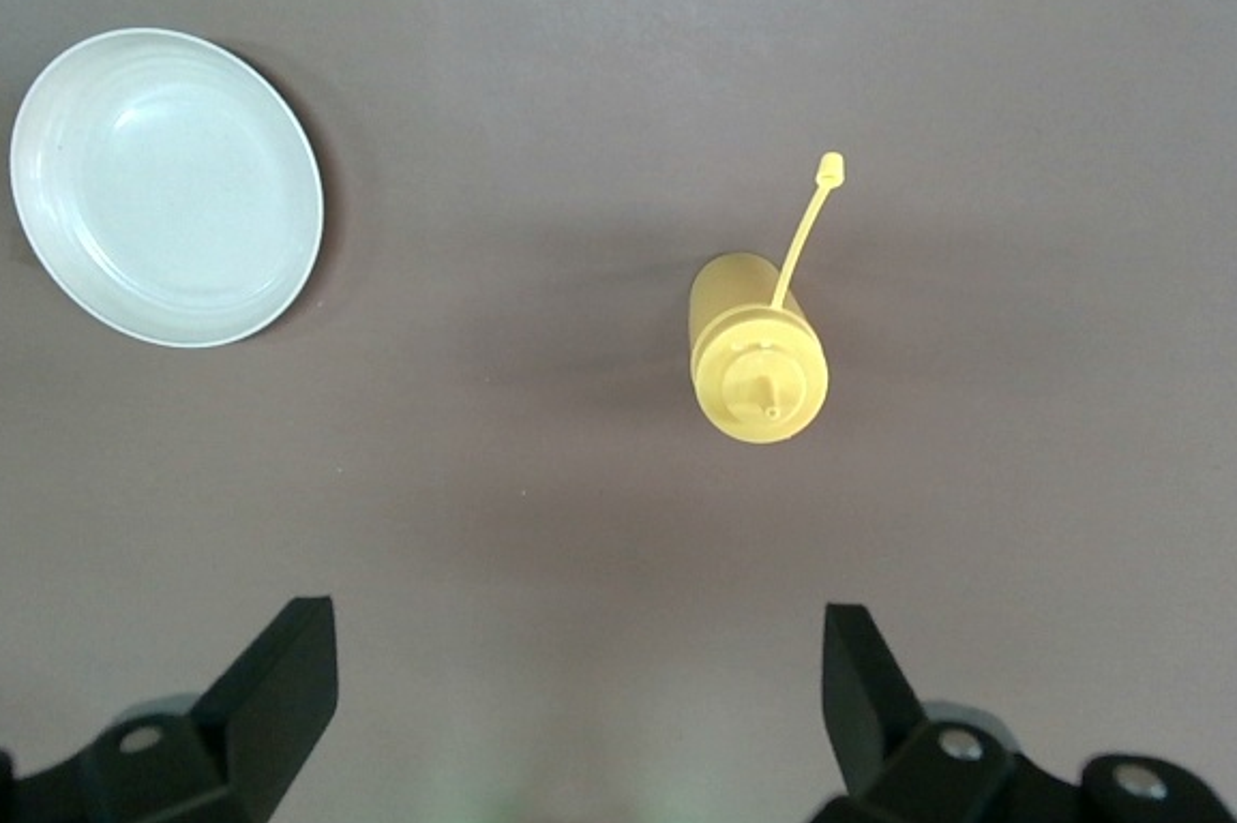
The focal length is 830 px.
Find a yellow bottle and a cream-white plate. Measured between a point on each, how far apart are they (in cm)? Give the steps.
Yellow bottle: at (757, 367), depth: about 37.5 cm
Cream-white plate: at (168, 185), depth: about 53.5 cm
Gap across the image: about 37.6 cm
Depth gap = 53.5 - 37.5 = 16.0 cm
Distance = sqrt(gap across the image^2 + depth gap^2) = sqrt(37.6^2 + 16.0^2) = 40.9 cm
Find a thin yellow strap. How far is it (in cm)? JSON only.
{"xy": [830, 170], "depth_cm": 33.3}
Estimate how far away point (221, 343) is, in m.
0.545
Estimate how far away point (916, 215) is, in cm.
52.4
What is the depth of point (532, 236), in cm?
53.7
